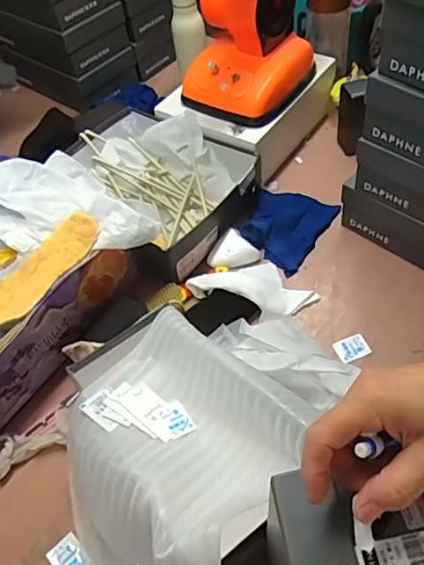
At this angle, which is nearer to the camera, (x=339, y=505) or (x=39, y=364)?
(x=339, y=505)

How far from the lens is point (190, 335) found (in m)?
0.619

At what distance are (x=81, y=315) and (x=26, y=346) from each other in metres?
0.095

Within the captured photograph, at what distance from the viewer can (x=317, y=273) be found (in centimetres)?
78.9

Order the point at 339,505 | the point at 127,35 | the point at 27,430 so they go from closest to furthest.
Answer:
the point at 339,505 → the point at 27,430 → the point at 127,35

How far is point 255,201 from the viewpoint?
2.847ft

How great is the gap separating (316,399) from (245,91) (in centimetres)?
51.6

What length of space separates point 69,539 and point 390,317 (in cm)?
51.5

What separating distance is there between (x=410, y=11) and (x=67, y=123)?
63.0 cm

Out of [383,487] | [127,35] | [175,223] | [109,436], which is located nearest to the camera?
[383,487]

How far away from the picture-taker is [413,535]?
0.304 meters

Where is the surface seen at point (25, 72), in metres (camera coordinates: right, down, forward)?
(-0.421, -0.477, 1.141)

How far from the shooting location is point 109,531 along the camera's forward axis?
54.5 centimetres

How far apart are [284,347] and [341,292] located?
0.180 meters

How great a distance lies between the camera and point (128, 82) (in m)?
1.124

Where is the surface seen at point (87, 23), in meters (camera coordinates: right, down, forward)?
(-0.244, -0.511, 0.981)

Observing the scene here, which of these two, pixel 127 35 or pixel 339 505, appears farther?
pixel 127 35

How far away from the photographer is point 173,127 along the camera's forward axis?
0.884 metres

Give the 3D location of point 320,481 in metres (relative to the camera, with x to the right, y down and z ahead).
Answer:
(0.063, 0.115, 0.290)

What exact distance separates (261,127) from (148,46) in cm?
44.2

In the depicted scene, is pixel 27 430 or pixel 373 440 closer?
pixel 373 440

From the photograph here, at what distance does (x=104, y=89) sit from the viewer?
1.103 metres

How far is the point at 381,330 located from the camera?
71.8 cm
